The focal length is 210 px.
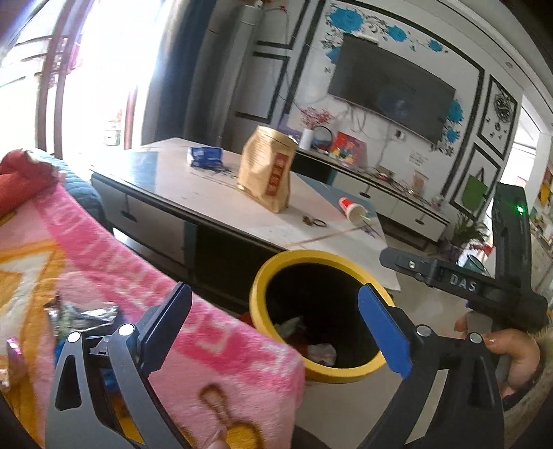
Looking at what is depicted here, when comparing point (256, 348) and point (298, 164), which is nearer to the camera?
point (256, 348)

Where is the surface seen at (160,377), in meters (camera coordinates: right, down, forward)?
(-0.097, 0.127, 0.123)

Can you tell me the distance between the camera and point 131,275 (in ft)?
0.654

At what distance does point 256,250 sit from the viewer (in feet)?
1.885

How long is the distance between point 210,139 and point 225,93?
506 millimetres

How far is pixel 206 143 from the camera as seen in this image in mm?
2004

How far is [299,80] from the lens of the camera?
1.820 meters

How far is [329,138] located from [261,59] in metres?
1.151

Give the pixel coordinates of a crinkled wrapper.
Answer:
(86, 314)

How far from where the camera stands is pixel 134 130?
54.05 inches

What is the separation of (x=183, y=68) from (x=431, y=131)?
238.6 centimetres

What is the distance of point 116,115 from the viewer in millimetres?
1841

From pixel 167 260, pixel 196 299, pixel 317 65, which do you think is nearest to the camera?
pixel 196 299

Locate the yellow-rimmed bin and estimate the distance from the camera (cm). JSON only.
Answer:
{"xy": [263, 274], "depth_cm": 34.2}

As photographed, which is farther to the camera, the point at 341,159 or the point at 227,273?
the point at 341,159

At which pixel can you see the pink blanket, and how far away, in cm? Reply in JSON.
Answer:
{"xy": [145, 277], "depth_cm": 20.5}

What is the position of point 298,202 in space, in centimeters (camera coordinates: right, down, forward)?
(8.4, -8.4, 82.4)

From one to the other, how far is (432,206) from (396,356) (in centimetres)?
237.2

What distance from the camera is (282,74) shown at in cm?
183.3

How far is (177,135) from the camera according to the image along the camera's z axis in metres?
1.740
